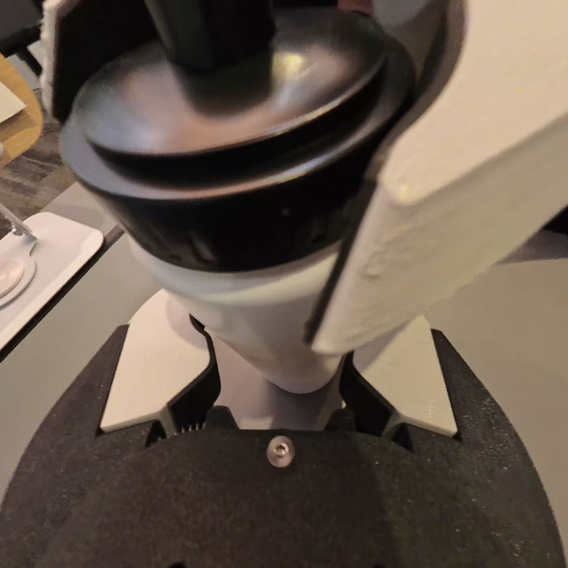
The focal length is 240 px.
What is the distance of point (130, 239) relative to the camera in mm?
300

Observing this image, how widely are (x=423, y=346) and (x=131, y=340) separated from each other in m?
0.098

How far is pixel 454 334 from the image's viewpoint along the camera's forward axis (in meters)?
0.212

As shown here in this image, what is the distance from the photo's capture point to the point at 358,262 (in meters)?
0.029

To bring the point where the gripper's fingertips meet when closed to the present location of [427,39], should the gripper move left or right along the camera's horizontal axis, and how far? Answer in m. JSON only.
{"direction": "right", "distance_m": 0.030}

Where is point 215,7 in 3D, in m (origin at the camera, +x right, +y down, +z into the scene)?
(-0.009, -0.037, 0.032)

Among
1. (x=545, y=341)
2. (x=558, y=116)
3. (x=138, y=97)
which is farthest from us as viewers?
(x=545, y=341)

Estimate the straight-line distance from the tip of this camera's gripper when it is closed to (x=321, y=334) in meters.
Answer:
0.100

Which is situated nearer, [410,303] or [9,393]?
[410,303]

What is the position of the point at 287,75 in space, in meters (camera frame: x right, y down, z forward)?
(0.001, -0.030, 0.035)

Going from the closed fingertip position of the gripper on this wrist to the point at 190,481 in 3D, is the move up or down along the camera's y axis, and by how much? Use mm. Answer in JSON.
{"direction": "down", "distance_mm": 45}

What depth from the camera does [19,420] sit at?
8.69 inches

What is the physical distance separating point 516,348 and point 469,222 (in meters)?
0.252

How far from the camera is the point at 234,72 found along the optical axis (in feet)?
0.118

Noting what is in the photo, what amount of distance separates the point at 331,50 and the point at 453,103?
0.076 ft

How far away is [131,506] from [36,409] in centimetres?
28.6

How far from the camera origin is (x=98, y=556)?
0.037 meters

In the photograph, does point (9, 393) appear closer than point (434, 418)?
No

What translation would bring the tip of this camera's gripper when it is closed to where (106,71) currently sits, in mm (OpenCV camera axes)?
(-38, -38, -93)

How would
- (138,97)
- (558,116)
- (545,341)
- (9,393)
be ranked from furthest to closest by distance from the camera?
1. (9,393)
2. (545,341)
3. (138,97)
4. (558,116)

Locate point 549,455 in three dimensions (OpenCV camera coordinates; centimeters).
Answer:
(18.4, 11.9, 16.5)

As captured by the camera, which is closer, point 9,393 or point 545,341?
point 545,341

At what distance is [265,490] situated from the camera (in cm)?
4.4

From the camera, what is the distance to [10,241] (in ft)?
1.106

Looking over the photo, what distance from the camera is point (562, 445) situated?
0.547 ft

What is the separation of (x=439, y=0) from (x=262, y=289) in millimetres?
55
